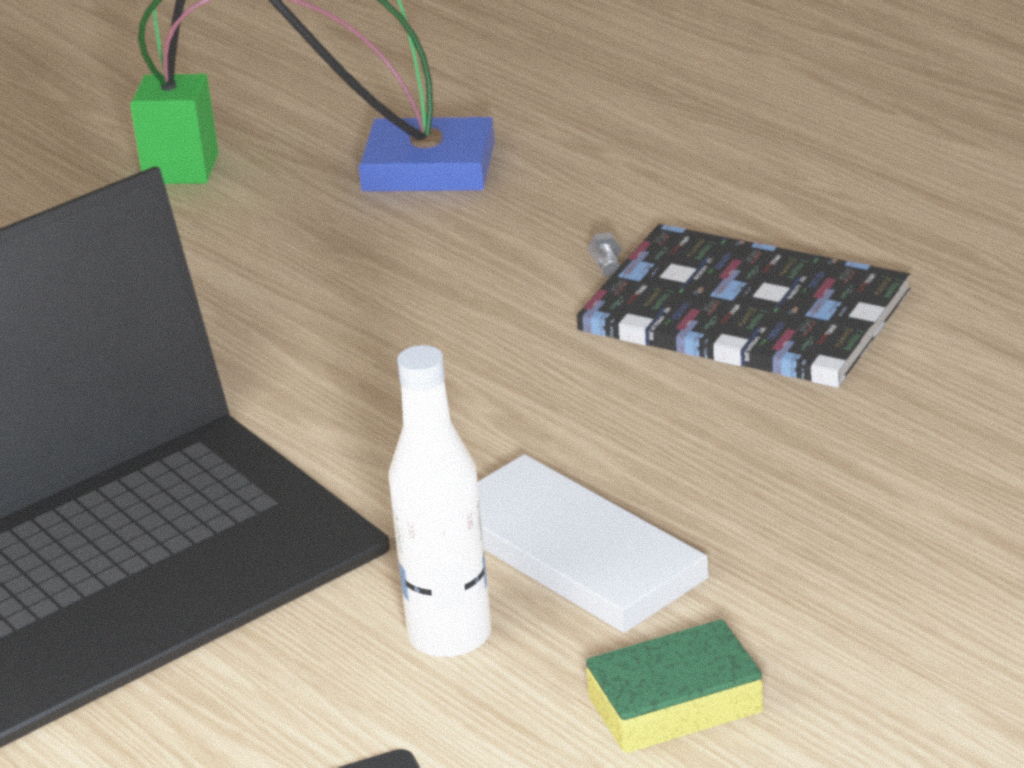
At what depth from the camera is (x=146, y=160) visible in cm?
254.5

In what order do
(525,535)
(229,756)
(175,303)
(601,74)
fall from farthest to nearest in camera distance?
(601,74) > (175,303) > (525,535) > (229,756)

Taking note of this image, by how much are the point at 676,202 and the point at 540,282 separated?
0.566 feet

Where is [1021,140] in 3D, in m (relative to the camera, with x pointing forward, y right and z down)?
(2.511, 0.461, -0.220)

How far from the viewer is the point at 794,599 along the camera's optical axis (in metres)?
1.978

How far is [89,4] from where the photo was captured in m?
2.896

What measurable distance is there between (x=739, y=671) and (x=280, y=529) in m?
0.397

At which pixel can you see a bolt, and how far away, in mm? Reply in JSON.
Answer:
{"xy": [605, 252], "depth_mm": 2361}

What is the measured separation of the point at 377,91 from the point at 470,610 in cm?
87.2

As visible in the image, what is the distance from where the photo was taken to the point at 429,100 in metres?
2.523

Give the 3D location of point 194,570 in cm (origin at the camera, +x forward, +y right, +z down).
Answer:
(203.8, -23.3, 13.7)

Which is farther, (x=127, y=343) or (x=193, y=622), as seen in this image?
(x=127, y=343)

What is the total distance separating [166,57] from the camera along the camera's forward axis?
8.184 feet

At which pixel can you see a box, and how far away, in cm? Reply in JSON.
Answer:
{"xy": [583, 544], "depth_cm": 201.5}

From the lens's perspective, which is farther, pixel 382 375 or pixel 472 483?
pixel 382 375

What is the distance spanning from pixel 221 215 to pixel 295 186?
78mm

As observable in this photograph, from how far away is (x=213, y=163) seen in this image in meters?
2.576

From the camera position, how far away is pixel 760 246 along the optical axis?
7.739ft

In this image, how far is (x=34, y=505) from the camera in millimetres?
2122
